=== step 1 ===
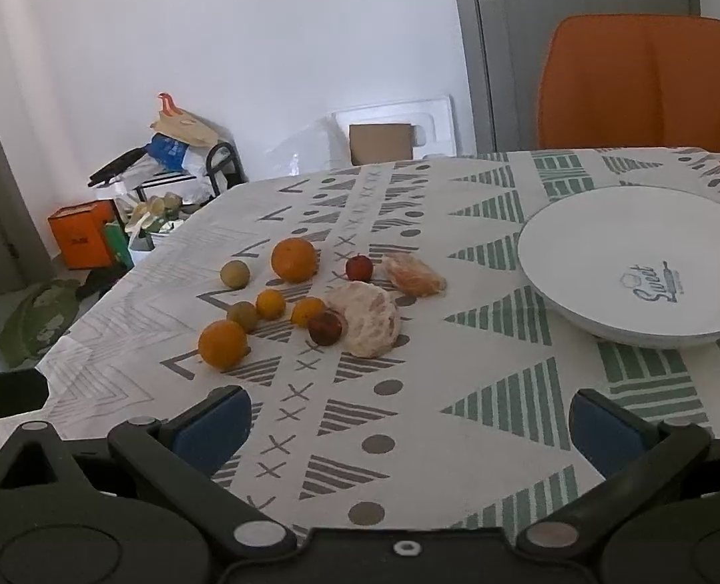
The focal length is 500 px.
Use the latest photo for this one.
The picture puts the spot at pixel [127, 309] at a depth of 48 cm.
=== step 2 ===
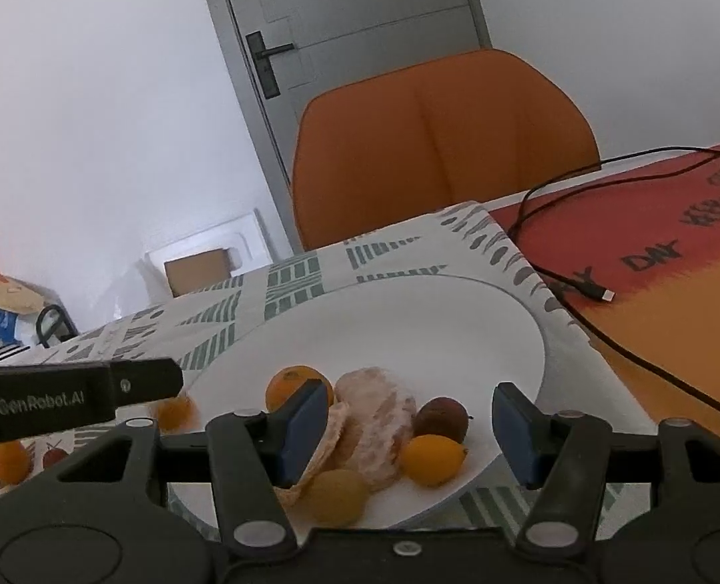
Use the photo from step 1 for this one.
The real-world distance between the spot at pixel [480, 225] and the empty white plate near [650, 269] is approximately 17 cm.
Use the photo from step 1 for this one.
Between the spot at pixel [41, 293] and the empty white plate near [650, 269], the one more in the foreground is the empty white plate near [650, 269].
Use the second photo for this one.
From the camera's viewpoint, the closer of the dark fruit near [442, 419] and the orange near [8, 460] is the dark fruit.
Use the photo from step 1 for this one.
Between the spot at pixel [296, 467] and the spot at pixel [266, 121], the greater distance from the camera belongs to the spot at pixel [266, 121].
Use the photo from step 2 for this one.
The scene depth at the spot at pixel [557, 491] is 6 cm.
